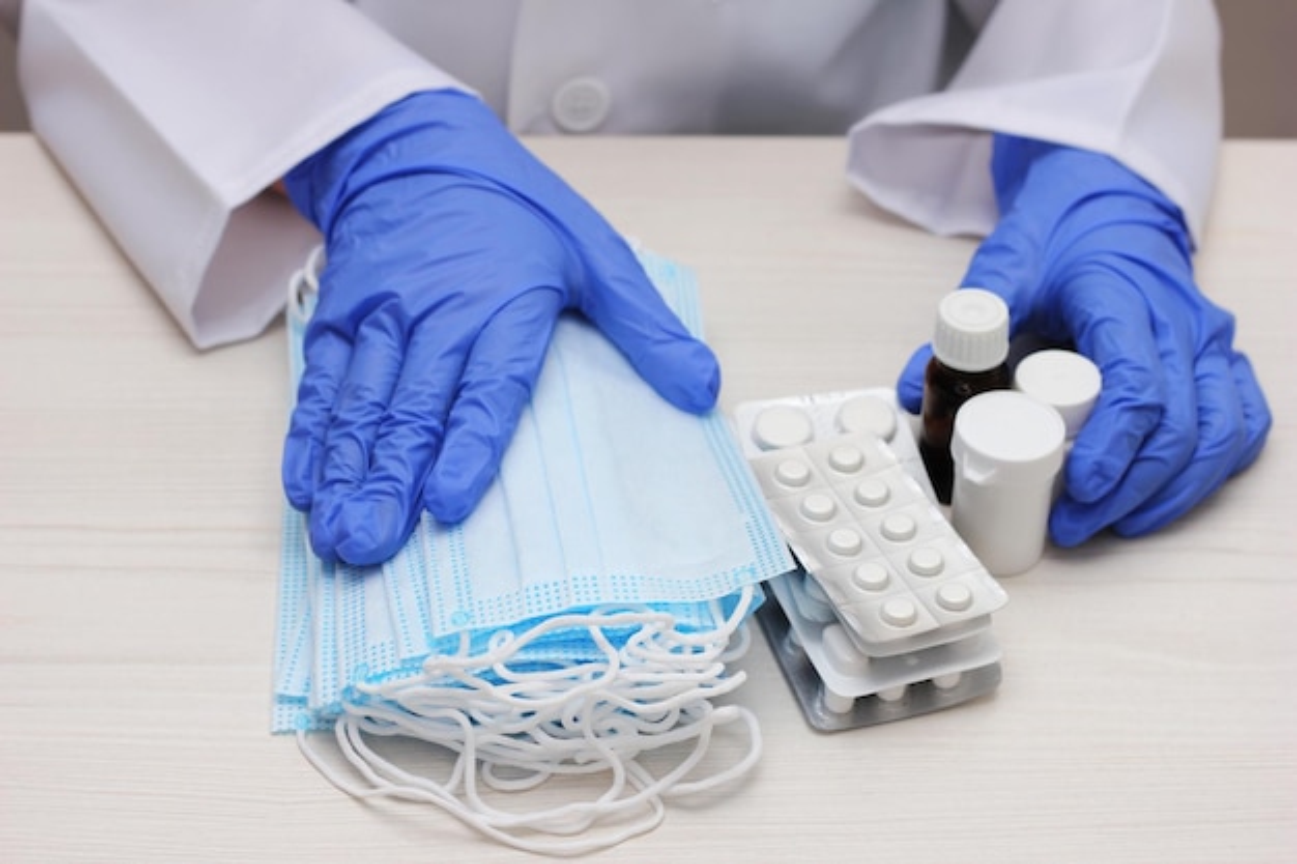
Determine the physical width of the white plastic pill bottle at 1005,477. A rough figure will do.
=> 3 cm
Determine whether the dark brown glass bottle at 960,373 is narrower than 1 cm. (Y/N)
=> N
How long does the white plastic pill bottle at 1005,477 measure from end to end? A rough figure will do.
=> 5 cm
How far into the scene is the dark brown glass bottle at 960,373, counting from the camera? A rough figure will do.
=> 70 cm
